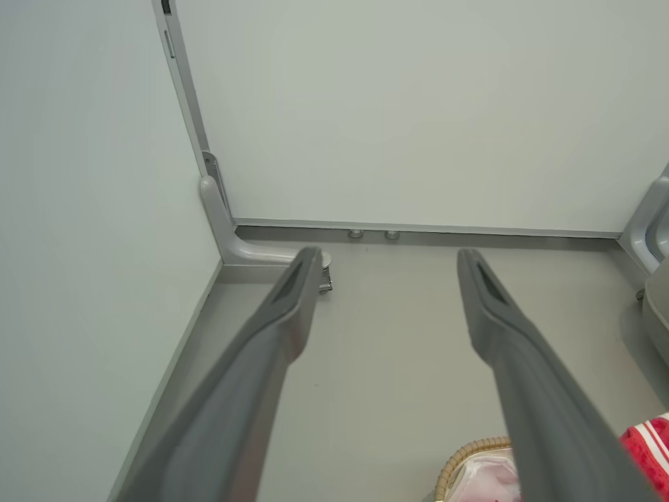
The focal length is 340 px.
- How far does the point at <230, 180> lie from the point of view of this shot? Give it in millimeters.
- 716mm.
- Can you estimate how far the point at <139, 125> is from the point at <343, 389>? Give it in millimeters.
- 471mm.
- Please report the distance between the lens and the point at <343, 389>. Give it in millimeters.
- 569mm.
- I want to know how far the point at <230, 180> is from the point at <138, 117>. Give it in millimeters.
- 300mm.
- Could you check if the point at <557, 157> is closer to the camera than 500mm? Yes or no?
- No.
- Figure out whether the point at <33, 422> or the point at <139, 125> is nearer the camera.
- The point at <33, 422>.
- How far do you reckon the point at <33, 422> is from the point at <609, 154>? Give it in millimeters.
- 926mm.
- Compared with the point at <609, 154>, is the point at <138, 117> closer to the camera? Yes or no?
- Yes.
